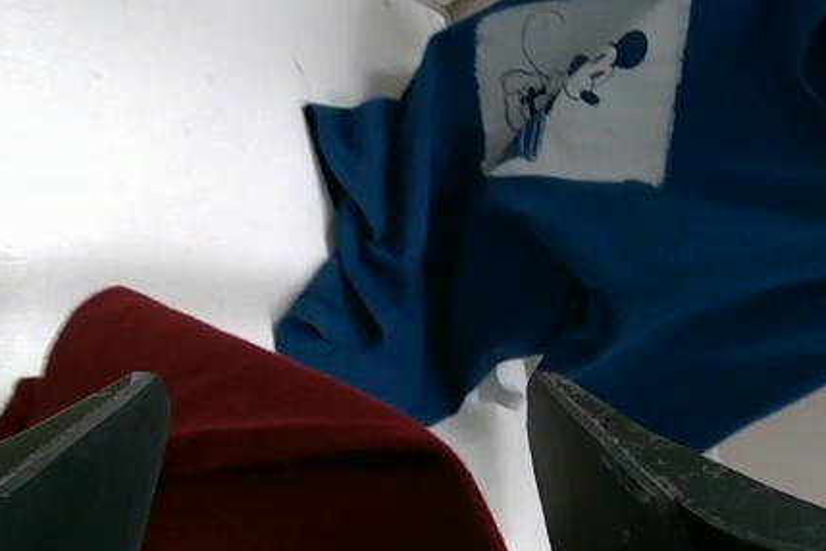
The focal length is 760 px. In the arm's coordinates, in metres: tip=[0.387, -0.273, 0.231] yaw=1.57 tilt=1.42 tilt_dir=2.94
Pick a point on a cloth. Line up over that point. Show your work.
Cloth: pixel (642, 178)
Spot straight below the gripper: (228, 414)
Offset right in the image ≈ 0.361 m
Offset up in the image ≈ 0.253 m
Image right, in the arm's axes = (cos(yaw), sin(yaw)) = (cos(1.57), sin(1.57)) = (0.001, 1.000)
Image up, in the arm's axes = (-sin(yaw), cos(yaw)) = (-1.000, 0.001)
Move = offset right × image right + offset up × image up = 0.361 × (0.001, 1.000) + 0.253 × (-1.000, 0.001) = (-0.253, 0.361) m
Target = tip + move = (0.387, -0.273) + (-0.253, 0.361) = (0.134, 0.088) m
Distance to move = √((-0.253)² + 0.361²) = 0.441 m
Lined up before the move (within 0.02 m)? 0.441 ≥ 0.02, so no
